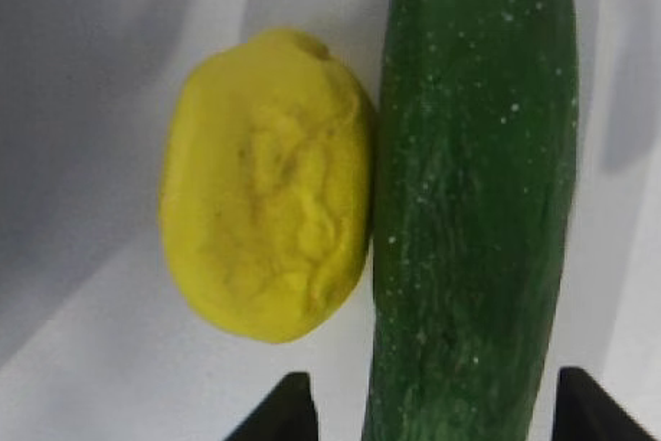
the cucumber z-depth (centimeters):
14.0
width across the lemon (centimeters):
4.3
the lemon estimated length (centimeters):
6.7
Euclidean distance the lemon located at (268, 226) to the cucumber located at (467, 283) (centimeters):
4.2
